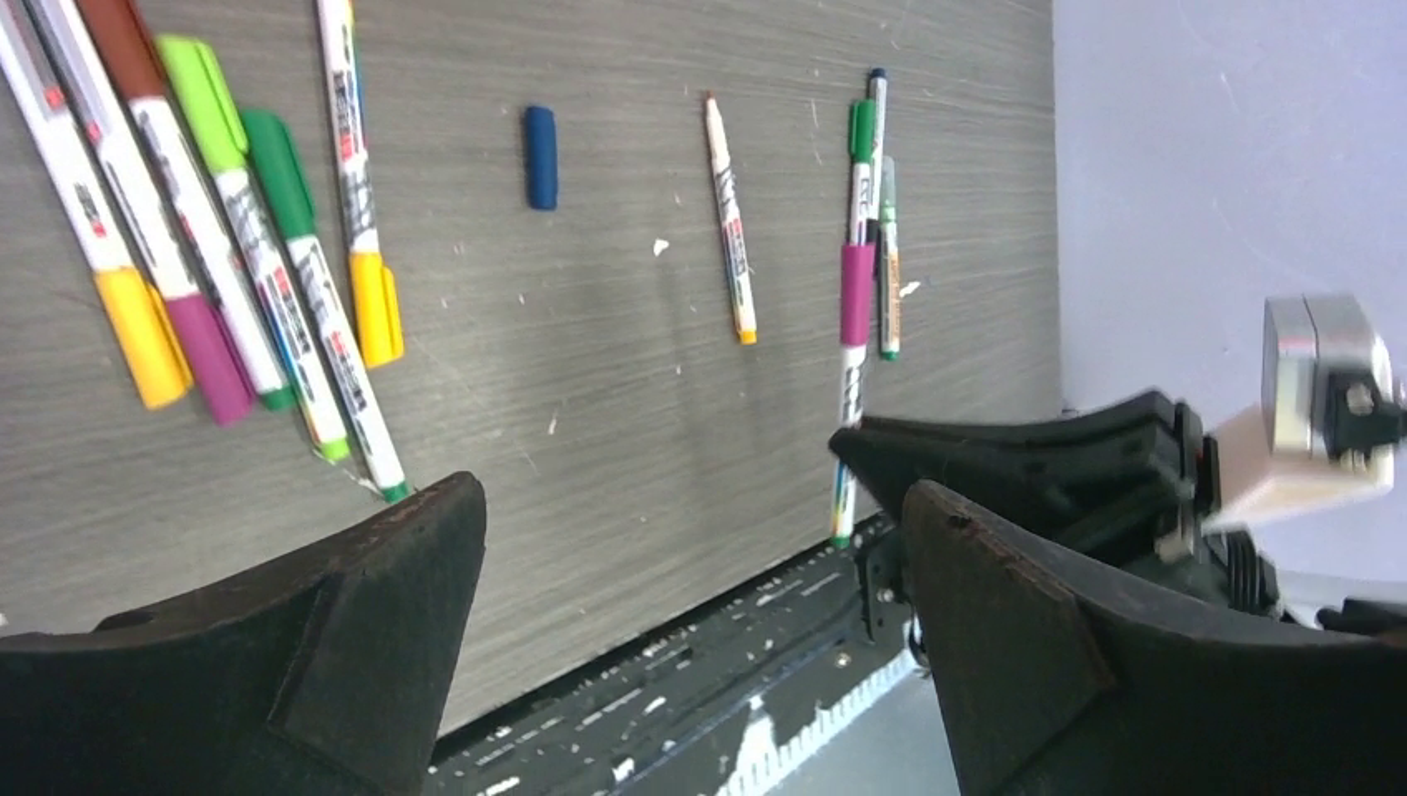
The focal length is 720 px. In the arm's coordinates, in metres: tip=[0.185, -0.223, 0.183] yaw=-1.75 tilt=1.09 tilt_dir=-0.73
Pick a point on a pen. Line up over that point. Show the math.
Pen: at (271, 141)
Going straight down, the gripper lands at: (390, 446)
Error right in the image ≈ -0.039 m
Error up in the image ≈ 0.102 m
Image right, in the arm's axes = (cos(yaw), sin(yaw)) = (cos(-1.75), sin(-1.75)) = (-0.178, -0.984)
Image up, in the arm's axes = (-sin(yaw), cos(yaw)) = (0.984, -0.178)
Move = error right * image right + error up * image up = -0.039 * (-0.178, -0.984) + 0.102 * (0.984, -0.178) = (0.107, 0.020) m
Target = tip + move = (0.185, -0.223) + (0.107, 0.020) = (0.292, -0.203) m
Distance to move = sqrt(0.107^2 + 0.020^2) = 0.109 m
Lined up already (within 0.02 m)? 0.109 >= 0.02, so no
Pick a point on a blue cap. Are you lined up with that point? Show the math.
Blue cap: at (540, 125)
Going straight down, the gripper lands at: (390, 446)
Error right in the image ≈ 0.061 m
Error up in the image ≈ 0.131 m
Image right, in the arm's axes = (cos(yaw), sin(yaw)) = (cos(-1.75), sin(-1.75)) = (-0.178, -0.984)
Image up, in the arm's axes = (-sin(yaw), cos(yaw)) = (0.984, -0.178)
Move = error right * image right + error up * image up = 0.061 * (-0.178, -0.984) + 0.131 * (0.984, -0.178) = (0.118, -0.083) m
Target = tip + move = (0.185, -0.223) + (0.118, -0.083) = (0.303, -0.306) m
Distance to move = sqrt(0.118^2 + (-0.083)^2) = 0.144 m
Lined up (within 0.02 m)? 0.144 >= 0.02, so no
